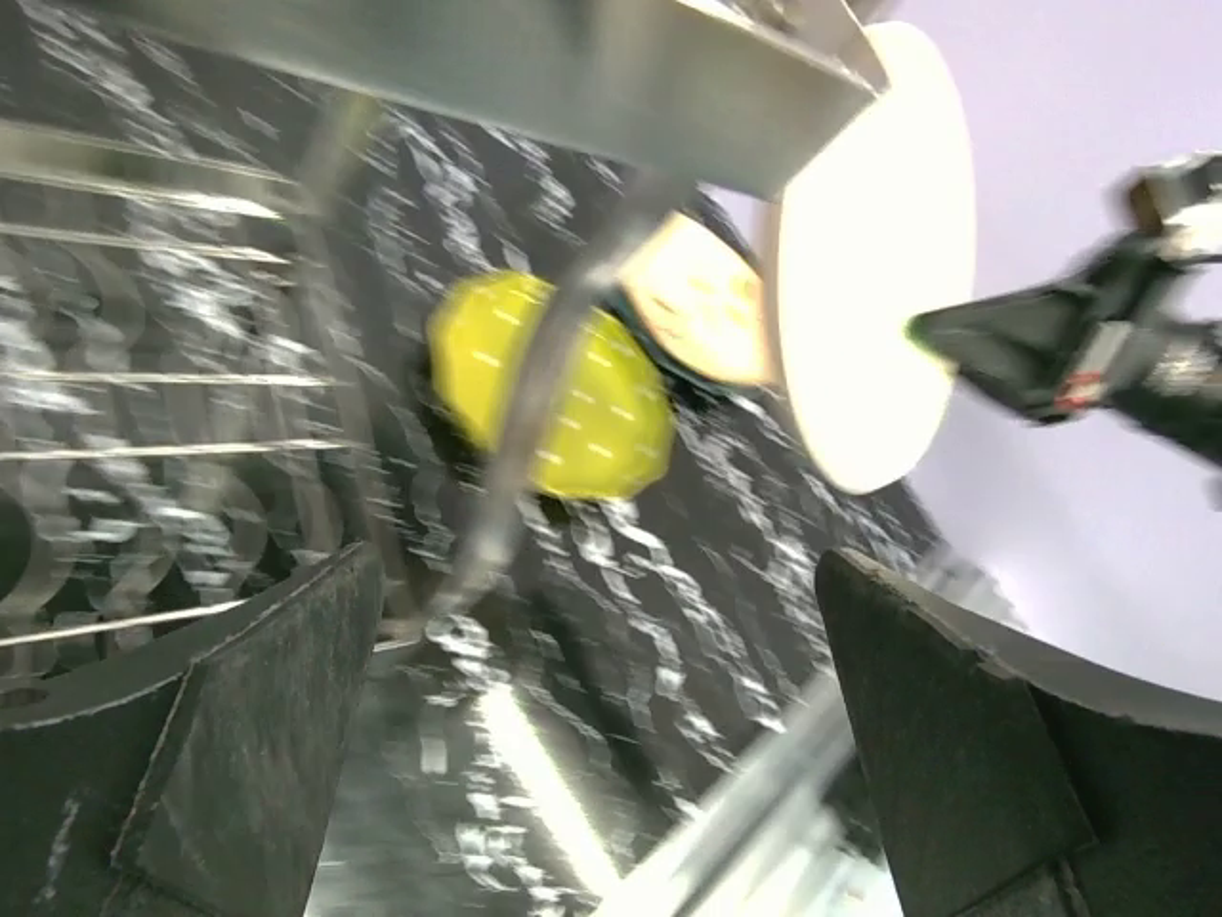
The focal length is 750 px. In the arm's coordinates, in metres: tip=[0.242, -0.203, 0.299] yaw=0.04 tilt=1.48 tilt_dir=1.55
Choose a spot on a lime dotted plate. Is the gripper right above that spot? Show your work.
Lime dotted plate: pixel (604, 449)
Spot straight below the gripper: (259, 789)
Gap right in the image ≈ 0.180 m
Gap up in the image ≈ 0.259 m
Image right, in the arm's axes = (cos(yaw), sin(yaw)) = (cos(0.04), sin(0.04)) = (0.999, 0.040)
Image up, in the arm's axes = (-sin(yaw), cos(yaw)) = (-0.040, 0.999)
Move = gap right × image right + gap up × image up = 0.180 × (0.999, 0.040) + 0.259 × (-0.040, 0.999) = (0.169, 0.266) m
New position = tip + move = (0.242, -0.203) + (0.169, 0.266) = (0.411, 0.063) m
Length of the move = √(0.169² + 0.266²) = 0.315 m
Lined up (within 0.02 m)? 0.315 ≥ 0.02, so no
